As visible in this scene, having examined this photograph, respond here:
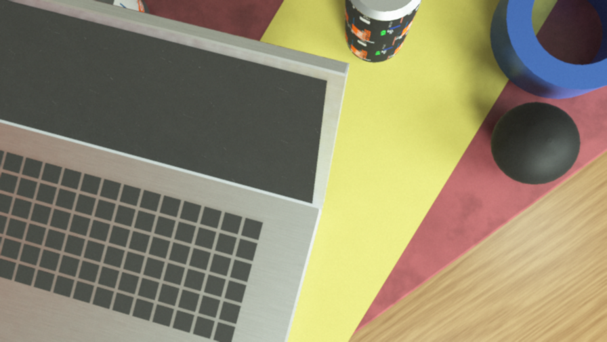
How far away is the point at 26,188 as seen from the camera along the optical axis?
48.8 centimetres

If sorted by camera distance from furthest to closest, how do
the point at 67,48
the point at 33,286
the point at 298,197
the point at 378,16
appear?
the point at 33,286
the point at 298,197
the point at 378,16
the point at 67,48

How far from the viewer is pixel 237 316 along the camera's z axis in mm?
471

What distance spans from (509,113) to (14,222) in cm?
44.1

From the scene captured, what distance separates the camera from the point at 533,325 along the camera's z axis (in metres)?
1.261

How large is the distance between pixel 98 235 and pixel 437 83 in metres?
0.332

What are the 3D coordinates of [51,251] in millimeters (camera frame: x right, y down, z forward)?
(-228, 73, 486)

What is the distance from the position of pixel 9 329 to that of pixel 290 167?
12.20 inches

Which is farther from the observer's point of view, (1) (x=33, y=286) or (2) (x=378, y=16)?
(1) (x=33, y=286)

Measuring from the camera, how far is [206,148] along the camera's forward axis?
0.407 meters

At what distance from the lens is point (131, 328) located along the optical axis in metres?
0.479

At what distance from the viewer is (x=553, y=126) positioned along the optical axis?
0.404 m

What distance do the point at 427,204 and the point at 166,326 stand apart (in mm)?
254

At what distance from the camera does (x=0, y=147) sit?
491 millimetres

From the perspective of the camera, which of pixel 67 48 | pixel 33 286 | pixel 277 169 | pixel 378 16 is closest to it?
pixel 67 48

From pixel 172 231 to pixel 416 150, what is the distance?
22.8 cm

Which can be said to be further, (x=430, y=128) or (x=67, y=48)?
(x=430, y=128)

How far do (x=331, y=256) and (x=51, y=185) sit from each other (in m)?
0.262

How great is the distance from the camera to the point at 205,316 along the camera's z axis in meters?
0.474

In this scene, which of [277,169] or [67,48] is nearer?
[67,48]

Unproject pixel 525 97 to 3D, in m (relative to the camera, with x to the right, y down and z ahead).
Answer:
(0.194, -0.064, 0.469)

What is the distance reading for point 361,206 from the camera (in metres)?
0.477

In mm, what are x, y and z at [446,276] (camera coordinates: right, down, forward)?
(341, 251, 1278)
